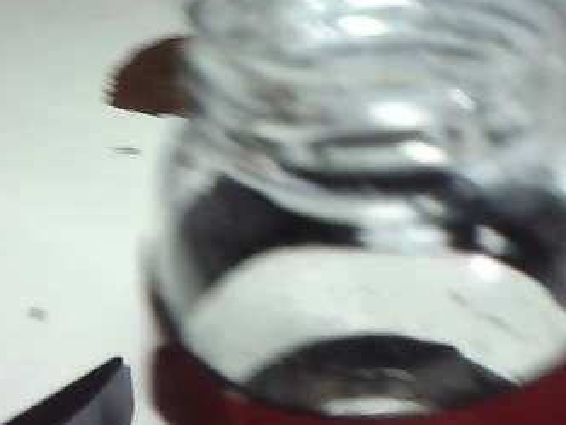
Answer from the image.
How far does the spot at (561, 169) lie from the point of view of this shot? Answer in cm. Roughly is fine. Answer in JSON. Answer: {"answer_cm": 29}
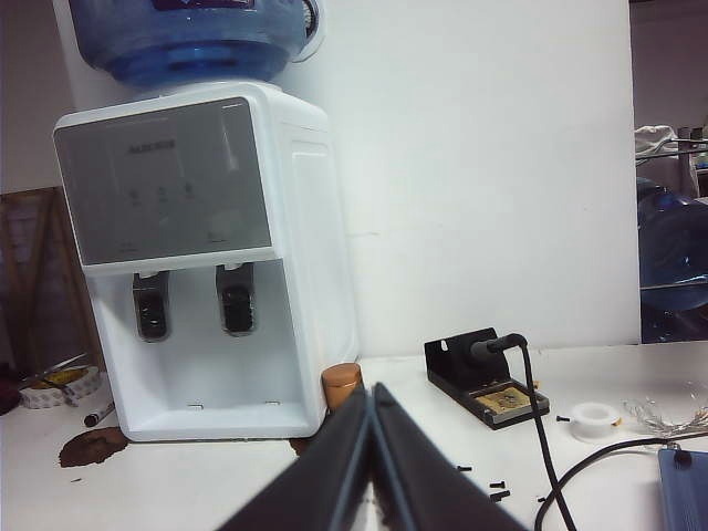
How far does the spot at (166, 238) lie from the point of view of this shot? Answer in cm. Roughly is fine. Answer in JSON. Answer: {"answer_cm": 53}
